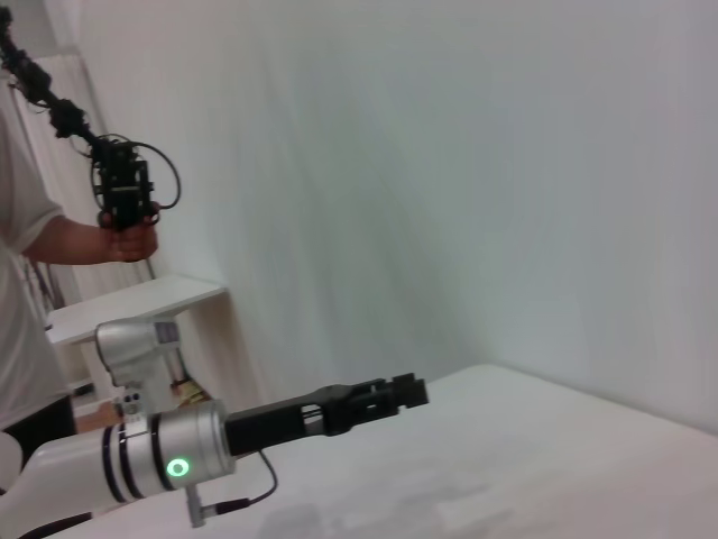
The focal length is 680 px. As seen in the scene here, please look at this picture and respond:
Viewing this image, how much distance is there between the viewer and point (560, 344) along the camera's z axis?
0.802 m

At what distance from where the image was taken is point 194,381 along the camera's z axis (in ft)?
9.928

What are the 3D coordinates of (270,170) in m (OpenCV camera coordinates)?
(-0.200, -0.212, 1.422)

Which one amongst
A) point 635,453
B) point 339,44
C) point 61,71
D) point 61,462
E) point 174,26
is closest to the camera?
point 61,462

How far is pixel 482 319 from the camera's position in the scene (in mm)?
922

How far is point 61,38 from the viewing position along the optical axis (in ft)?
10.759

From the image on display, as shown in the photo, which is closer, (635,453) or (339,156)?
(635,453)

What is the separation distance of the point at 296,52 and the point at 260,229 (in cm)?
52.6

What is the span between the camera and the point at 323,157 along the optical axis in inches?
46.94

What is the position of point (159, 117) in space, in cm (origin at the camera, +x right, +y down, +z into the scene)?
(-62.6, -46.6, 207.0)

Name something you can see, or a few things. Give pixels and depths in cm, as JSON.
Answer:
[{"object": "person", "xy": [36, 255], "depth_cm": 107.2}]

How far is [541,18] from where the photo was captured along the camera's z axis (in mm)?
683

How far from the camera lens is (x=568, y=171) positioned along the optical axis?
710mm

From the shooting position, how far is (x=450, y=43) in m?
0.810

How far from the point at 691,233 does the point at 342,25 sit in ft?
1.998

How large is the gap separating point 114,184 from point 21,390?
370mm

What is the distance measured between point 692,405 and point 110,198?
2.651 ft

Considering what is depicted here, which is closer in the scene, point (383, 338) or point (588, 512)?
point (588, 512)
